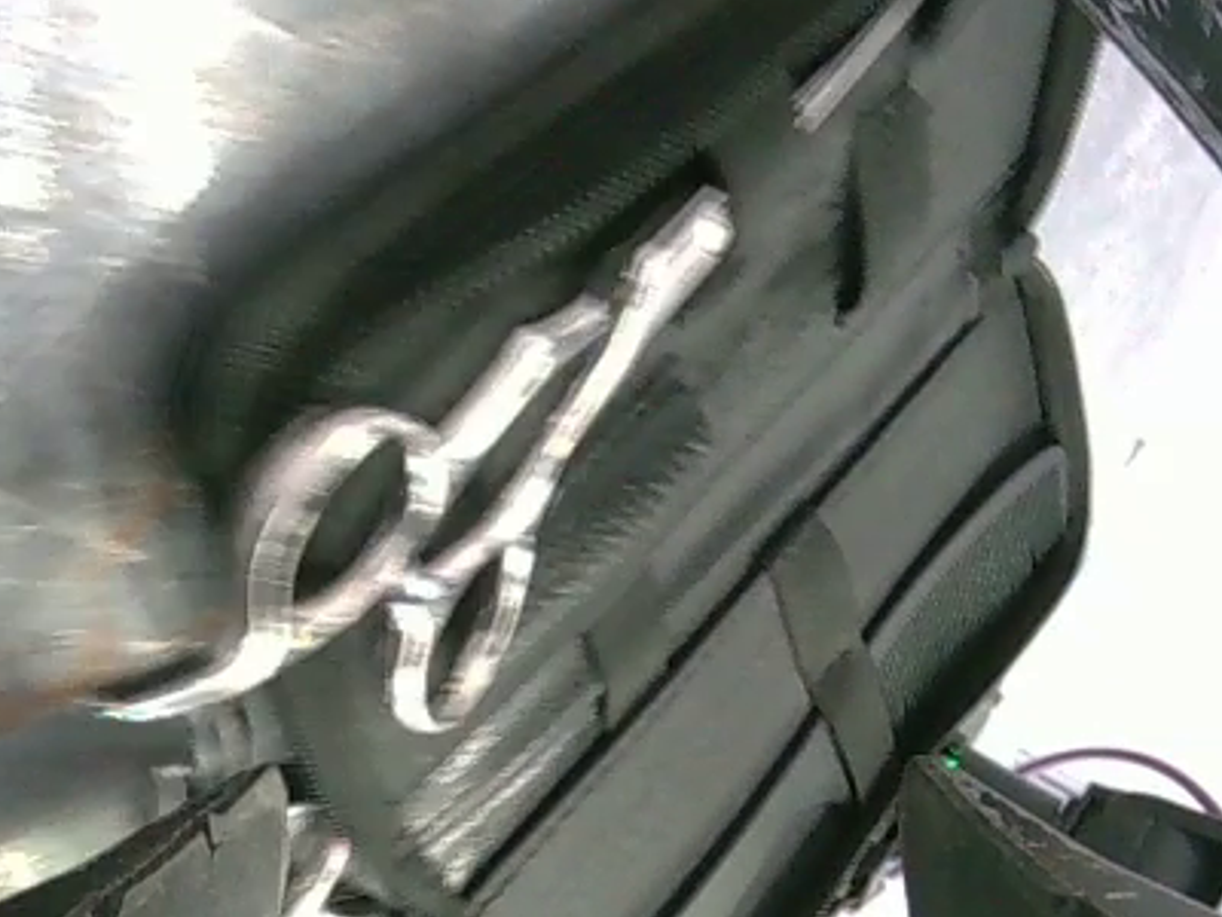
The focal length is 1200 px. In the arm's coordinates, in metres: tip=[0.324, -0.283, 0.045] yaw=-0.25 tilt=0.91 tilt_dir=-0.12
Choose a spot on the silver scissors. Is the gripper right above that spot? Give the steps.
Silver scissors: at (435, 521)
Going straight down, the gripper lands at: (420, 678)
Gap right in the image ≈ 0.004 m
Gap up in the image ≈ 0.026 m
Image right, in the arm's axes = (cos(yaw), sin(yaw)) = (cos(-0.25), sin(-0.25)) = (0.969, -0.247)
Image up, in the arm's axes = (-sin(yaw), cos(yaw)) = (0.247, 0.969)
Move = gap right × image right + gap up × image up = 0.004 × (0.969, -0.247) + 0.026 × (0.247, 0.969) = (0.010, 0.024) m
Target = tip + move = (0.324, -0.283) + (0.010, 0.024) = (0.334, -0.259) m
Length of the move = √(0.010² + 0.024²) = 0.026 m
Lined up (within 0.02 m)? 0.026 ≥ 0.02, so no
